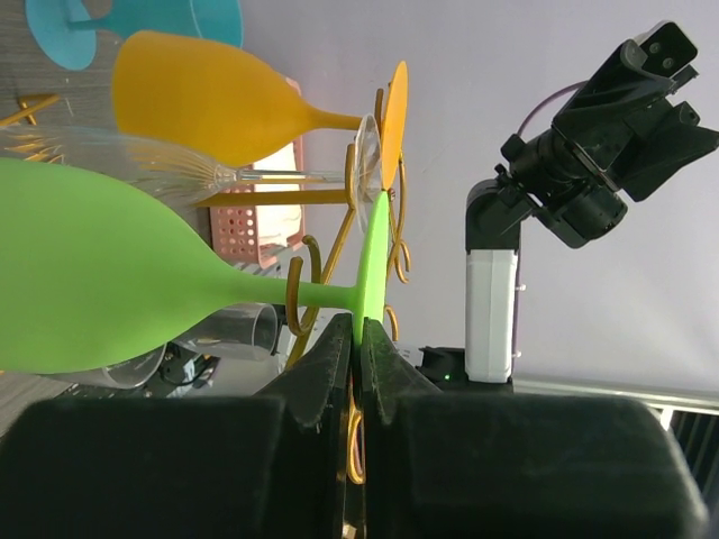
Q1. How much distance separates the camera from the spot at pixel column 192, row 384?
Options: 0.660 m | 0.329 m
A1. 0.660 m

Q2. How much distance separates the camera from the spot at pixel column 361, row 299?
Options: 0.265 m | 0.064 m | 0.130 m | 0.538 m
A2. 0.130 m

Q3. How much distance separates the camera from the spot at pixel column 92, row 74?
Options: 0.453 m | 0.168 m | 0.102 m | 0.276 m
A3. 0.453 m

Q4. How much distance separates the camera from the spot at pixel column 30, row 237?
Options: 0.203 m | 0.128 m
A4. 0.128 m

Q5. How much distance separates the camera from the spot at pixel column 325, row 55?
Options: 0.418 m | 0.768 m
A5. 0.768 m

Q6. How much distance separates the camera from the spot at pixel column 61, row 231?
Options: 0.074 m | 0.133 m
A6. 0.133 m

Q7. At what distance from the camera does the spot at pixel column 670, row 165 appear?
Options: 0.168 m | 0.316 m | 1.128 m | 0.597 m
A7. 0.316 m

